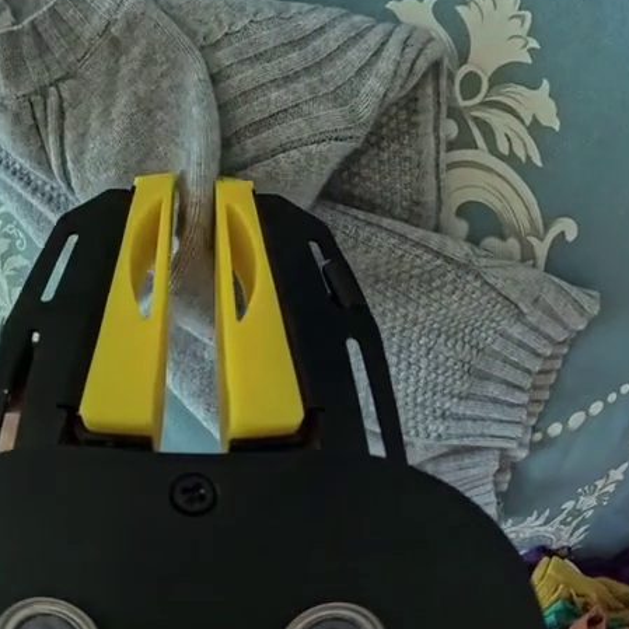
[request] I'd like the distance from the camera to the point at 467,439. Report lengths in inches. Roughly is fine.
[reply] 14
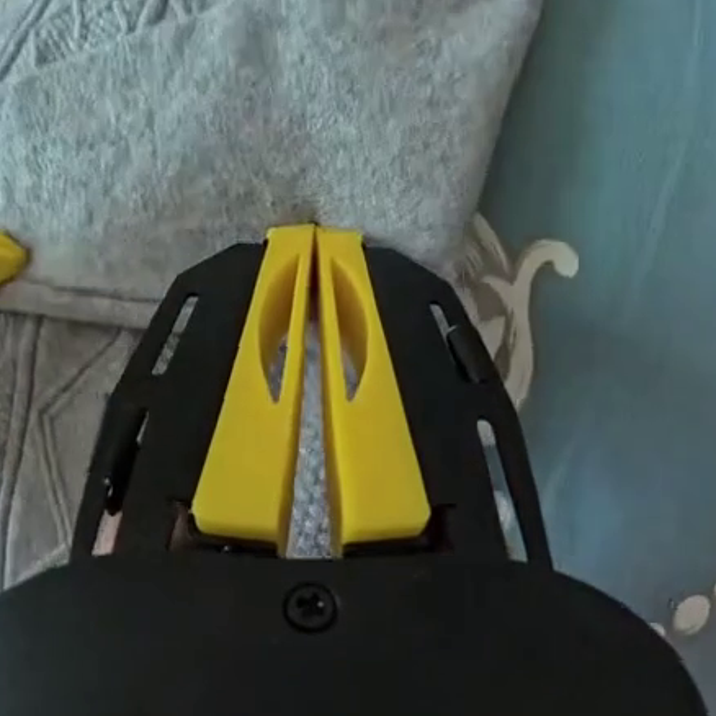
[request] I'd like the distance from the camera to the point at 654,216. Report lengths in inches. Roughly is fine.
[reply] 9
